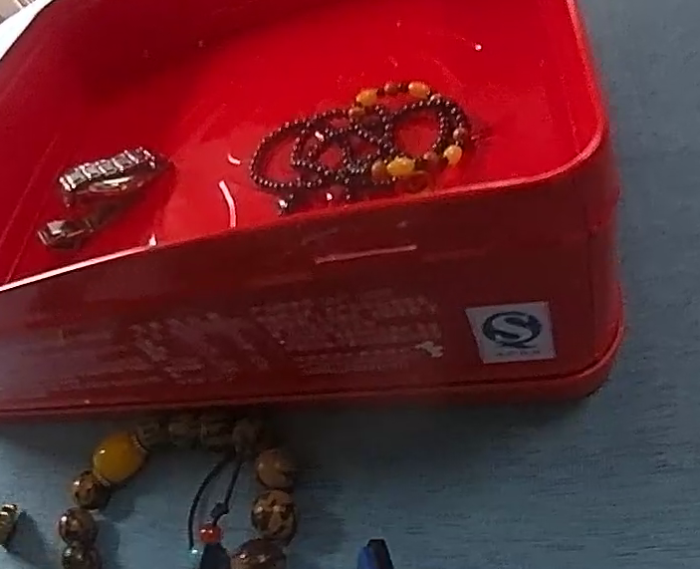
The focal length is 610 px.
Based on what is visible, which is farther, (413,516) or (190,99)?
(190,99)

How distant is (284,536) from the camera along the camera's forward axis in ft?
0.445

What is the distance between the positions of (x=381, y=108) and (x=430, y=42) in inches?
2.01

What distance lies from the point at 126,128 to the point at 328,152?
0.450 ft

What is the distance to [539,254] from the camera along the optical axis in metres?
0.095

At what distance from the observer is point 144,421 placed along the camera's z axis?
16.7cm

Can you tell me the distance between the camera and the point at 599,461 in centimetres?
12.3

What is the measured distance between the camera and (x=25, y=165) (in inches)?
10.82

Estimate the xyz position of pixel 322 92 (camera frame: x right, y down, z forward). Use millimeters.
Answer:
(-10, -79, 242)

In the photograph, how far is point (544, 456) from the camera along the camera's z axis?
0.128 meters

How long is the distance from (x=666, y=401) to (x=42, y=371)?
0.161 m

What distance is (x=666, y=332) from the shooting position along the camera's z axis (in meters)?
0.134

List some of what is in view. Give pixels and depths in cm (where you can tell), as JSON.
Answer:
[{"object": "red box", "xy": [580, 280], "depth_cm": 10.1}, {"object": "silver link bracelet", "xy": [111, 180]}]

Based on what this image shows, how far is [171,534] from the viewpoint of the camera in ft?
0.489

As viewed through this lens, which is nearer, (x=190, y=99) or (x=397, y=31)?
(x=397, y=31)

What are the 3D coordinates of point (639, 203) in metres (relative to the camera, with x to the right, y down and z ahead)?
(0.081, -0.025, 0.157)

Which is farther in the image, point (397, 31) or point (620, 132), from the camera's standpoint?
point (397, 31)

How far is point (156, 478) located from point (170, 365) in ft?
0.143
